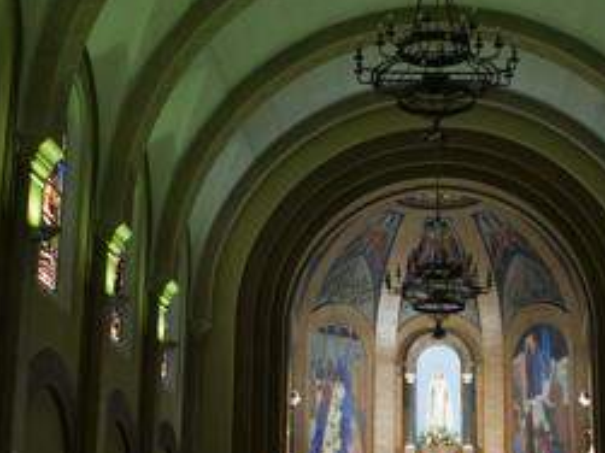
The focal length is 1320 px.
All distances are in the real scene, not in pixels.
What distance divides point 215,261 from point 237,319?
54.5 inches

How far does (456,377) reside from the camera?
38.9m

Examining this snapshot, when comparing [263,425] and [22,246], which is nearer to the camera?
[22,246]

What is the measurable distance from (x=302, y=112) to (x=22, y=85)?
37.6 feet

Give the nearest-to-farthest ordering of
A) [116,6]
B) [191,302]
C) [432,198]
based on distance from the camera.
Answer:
[116,6] < [191,302] < [432,198]

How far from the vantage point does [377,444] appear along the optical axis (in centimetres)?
3749

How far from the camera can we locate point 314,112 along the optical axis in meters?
26.7

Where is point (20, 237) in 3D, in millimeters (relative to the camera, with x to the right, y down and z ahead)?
(-3208, 126, 15078)

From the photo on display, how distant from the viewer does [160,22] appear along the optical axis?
62.7ft

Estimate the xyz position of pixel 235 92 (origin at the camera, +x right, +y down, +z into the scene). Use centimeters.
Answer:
(-118, -234, 2315)

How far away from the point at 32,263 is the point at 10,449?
216 cm

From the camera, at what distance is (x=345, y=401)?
122 ft

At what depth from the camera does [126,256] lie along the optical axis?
69.5 feet

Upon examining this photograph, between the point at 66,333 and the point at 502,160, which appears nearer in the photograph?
the point at 66,333

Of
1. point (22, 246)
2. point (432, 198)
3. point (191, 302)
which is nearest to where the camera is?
point (22, 246)

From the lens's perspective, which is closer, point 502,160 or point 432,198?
point 502,160

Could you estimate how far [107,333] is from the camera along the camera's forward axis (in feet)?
61.8

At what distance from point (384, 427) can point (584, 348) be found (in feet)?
22.0

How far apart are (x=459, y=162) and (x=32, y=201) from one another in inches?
541

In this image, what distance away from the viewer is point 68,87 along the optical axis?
1592 centimetres

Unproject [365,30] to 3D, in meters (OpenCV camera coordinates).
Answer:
(1.10, -3.43, 23.04)

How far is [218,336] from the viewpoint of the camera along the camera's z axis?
26.8m

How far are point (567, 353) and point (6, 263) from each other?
2307 cm
